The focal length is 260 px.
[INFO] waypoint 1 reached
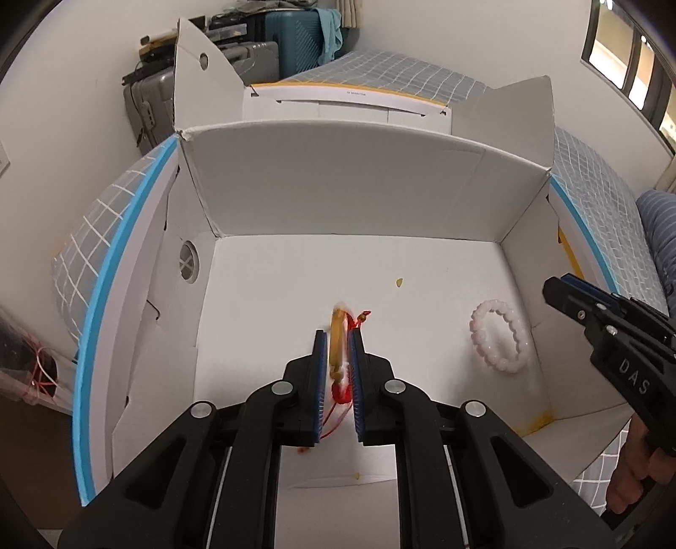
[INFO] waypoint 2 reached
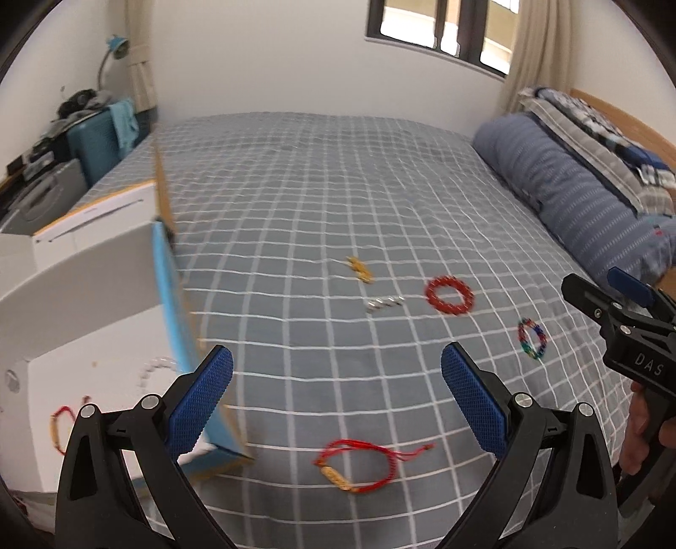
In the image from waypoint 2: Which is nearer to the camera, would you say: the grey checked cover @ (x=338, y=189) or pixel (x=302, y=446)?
pixel (x=302, y=446)
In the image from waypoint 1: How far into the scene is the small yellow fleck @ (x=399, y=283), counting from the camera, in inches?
9.1
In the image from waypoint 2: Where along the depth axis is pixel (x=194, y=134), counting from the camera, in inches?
31.8
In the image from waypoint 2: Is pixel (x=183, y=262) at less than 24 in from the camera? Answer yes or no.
Yes.
